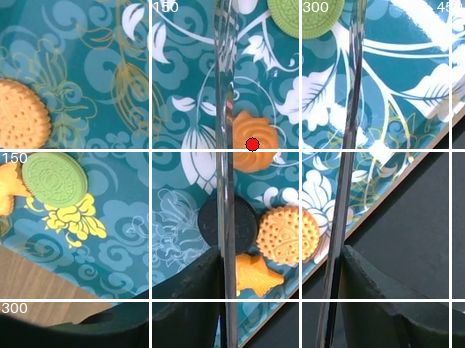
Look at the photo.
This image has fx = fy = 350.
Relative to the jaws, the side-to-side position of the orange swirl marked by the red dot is 0.019 m left.
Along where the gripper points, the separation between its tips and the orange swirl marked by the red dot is 0.101 m.
